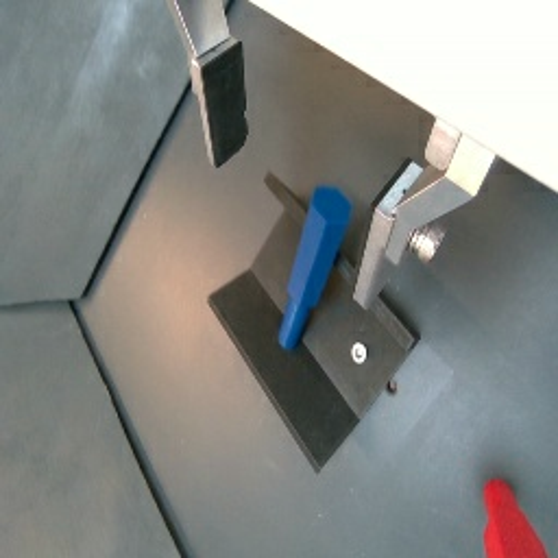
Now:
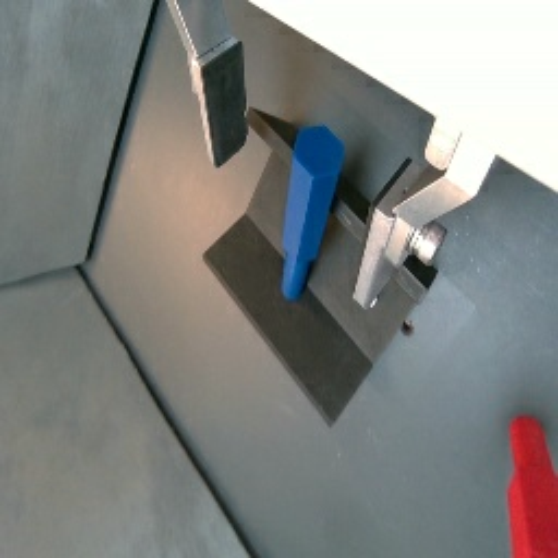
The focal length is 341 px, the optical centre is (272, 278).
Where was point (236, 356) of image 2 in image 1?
[224, 406]
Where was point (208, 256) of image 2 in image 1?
[212, 298]
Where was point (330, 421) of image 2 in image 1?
[317, 467]
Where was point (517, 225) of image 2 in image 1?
[487, 303]
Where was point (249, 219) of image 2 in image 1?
[253, 274]
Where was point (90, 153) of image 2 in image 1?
[107, 197]
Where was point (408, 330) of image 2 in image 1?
[392, 391]
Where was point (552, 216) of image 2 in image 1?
[515, 299]
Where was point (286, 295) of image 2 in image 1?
[283, 344]
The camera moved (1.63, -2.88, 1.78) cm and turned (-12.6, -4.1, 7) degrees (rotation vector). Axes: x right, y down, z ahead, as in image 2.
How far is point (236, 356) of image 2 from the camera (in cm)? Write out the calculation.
In image 1: (224, 406)
Lens distortion: small, but non-square pixels can throw off triangulation
Estimated depth ≈ 28.0 cm
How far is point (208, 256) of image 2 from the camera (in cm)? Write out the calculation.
In image 1: (212, 298)
Lens distortion: small
Without the rotation = (212, 298) rotated by (12.6, 4.1, -7) degrees = (235, 229)
Shift in x = 235 - 208 = 27 px
Pixels from centre = 235 - 272 = -37 px
Depth = (focal length × move right - pixels from centre × move ahead) / shift = (341 × 1.63 - (-37) × 1.78) / 27 = (555.83 - (-65.86)) / 27 = 621.69 / 27 = 23.0 cm
